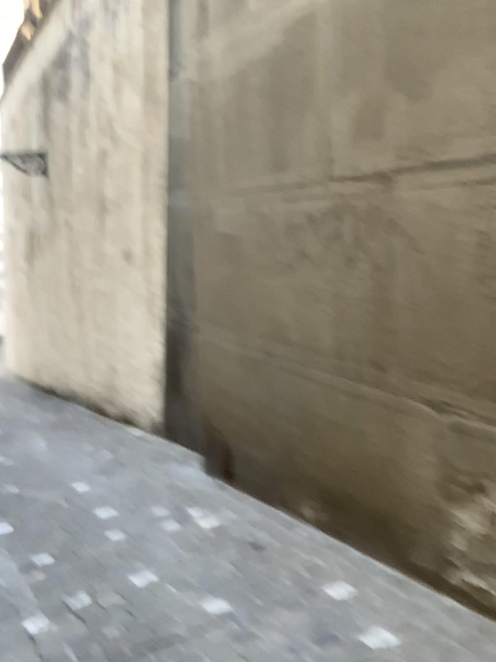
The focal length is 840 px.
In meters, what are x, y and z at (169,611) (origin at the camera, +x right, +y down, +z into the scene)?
(-0.33, 1.17, 3.62)

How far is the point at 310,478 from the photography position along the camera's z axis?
4665 mm

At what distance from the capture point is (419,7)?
10.4 ft

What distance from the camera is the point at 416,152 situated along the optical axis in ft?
11.0

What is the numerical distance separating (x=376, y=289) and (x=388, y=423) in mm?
595

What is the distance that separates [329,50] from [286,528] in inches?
97.7

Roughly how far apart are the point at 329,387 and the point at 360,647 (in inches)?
60.0

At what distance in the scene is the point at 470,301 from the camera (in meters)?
3.13

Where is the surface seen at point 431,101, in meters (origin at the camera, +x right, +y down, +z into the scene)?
(0.71, -0.88, 3.20)

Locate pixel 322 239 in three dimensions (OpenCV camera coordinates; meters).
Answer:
(0.37, -0.47, 4.23)

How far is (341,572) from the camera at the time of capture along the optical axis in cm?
380

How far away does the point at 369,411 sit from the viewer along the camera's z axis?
13.0ft

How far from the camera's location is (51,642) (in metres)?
3.47

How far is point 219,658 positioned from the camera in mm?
3101

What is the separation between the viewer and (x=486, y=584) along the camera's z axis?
3.24 m
